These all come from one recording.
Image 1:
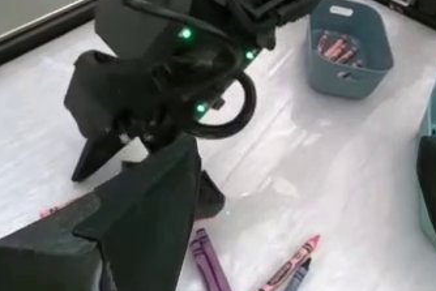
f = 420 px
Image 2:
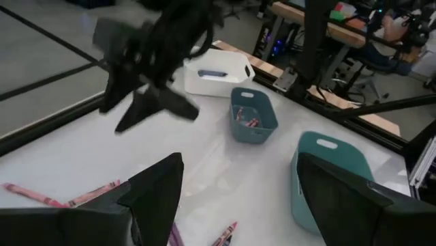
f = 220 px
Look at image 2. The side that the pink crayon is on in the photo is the left.
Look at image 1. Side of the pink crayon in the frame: right.
